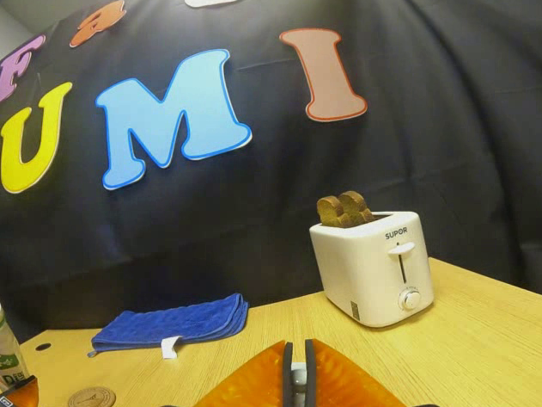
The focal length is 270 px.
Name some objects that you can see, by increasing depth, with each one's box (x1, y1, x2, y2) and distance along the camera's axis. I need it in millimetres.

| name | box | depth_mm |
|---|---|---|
| white toaster | [309, 212, 434, 327] | 309 |
| blue towel | [92, 293, 248, 353] | 453 |
| blue letter M | [95, 49, 252, 190] | 528 |
| brown letter I | [280, 28, 367, 122] | 576 |

